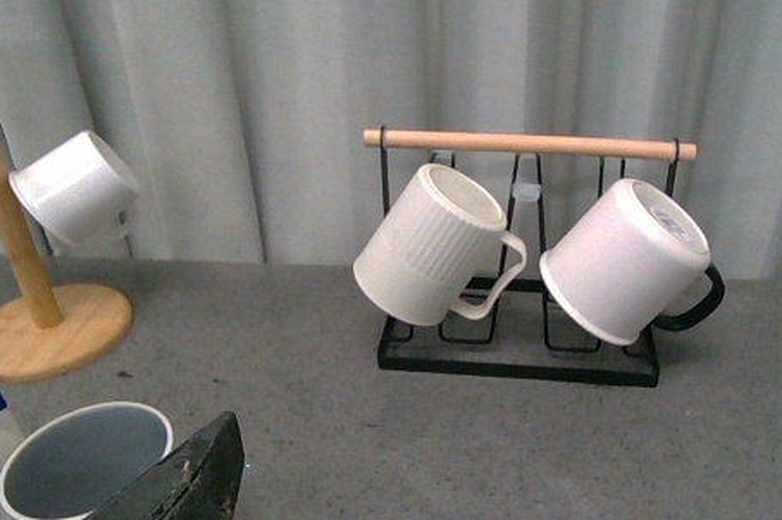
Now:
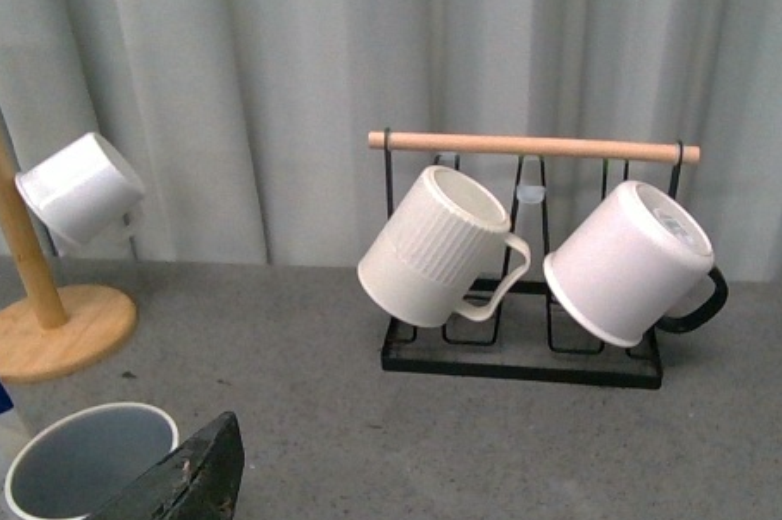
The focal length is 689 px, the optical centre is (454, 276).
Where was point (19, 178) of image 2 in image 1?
[14, 176]
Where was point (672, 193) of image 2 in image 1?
[669, 191]
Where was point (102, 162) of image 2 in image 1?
[97, 161]
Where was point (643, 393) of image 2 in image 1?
[640, 391]
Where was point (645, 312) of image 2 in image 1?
[641, 310]
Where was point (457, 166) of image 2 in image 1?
[453, 164]
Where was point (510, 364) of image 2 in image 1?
[507, 362]
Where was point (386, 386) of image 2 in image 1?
[383, 385]
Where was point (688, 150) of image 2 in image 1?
[684, 148]
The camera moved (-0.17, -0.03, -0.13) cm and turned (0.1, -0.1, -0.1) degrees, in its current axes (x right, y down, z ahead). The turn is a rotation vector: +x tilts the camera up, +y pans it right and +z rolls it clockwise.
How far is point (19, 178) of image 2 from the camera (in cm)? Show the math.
Same point in image 1: (14, 176)
Lens distortion: small
Without the rotation = (14, 176) rotated by (-0.1, 0.1, 0.1) degrees = (16, 177)
Shift in x = 16 - 19 = -3 px, too small to triangulate
Depth ≈ 52.6 cm
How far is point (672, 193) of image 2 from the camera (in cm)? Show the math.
Same point in image 1: (669, 191)
Lens distortion: small
Without the rotation = (669, 191) rotated by (-0.1, 0.1, 0.1) degrees = (670, 193)
Shift in x = 670 - 672 = -2 px, too small to triangulate
Depth ≈ 53.0 cm
